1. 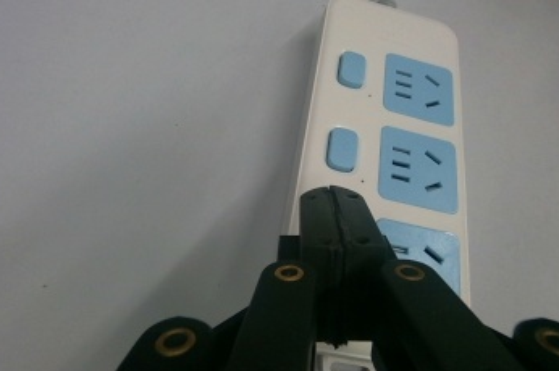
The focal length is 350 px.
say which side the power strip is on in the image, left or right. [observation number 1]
right
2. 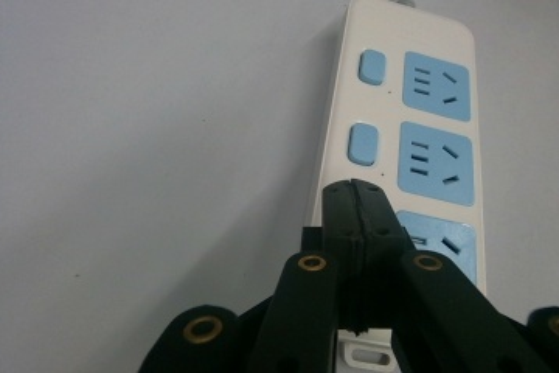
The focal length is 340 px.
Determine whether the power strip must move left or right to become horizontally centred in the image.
left
